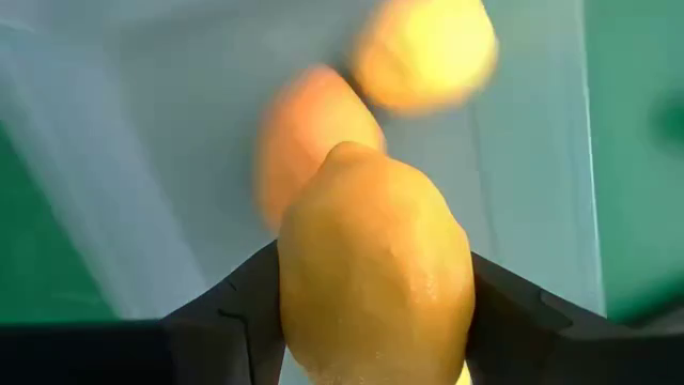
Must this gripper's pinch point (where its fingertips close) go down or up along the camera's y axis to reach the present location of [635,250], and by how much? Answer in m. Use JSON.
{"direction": "down", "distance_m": 0.025}

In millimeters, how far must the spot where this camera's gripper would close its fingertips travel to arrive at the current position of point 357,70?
85

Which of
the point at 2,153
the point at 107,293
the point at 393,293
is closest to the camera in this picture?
the point at 393,293

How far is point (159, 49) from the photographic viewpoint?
0.155 metres

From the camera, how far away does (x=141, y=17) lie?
6.00 inches

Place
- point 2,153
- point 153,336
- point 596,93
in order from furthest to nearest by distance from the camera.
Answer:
1. point 596,93
2. point 2,153
3. point 153,336

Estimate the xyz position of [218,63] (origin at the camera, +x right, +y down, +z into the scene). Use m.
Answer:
(-0.059, -0.062, 0.162)

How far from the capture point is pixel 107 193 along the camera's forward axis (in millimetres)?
163

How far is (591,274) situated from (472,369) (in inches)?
9.30

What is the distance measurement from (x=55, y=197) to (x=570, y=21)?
0.983 feet

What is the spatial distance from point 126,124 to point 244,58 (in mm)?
62

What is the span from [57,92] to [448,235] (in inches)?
6.85

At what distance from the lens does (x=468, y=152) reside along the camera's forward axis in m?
0.208

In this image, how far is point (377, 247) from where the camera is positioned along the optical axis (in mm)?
70

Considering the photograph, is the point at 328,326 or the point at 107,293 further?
the point at 107,293

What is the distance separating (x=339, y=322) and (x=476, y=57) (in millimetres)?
129

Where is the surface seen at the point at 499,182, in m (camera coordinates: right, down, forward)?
(0.101, -0.008, 0.222)

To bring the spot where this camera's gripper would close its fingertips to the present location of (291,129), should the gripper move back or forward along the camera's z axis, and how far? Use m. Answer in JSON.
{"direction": "forward", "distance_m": 0.031}

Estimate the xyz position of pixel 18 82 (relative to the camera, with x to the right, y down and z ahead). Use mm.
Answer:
(-138, -48, 146)

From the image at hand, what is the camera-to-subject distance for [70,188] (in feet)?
0.521

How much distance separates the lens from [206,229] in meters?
0.177

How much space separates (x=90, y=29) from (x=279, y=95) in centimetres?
8.4

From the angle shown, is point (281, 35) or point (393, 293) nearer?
point (393, 293)

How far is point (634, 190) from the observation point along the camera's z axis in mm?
256

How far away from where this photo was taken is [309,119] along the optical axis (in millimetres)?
140

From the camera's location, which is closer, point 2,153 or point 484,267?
point 484,267

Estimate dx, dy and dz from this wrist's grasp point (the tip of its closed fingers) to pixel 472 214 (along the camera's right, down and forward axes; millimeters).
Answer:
(71, -6, 109)
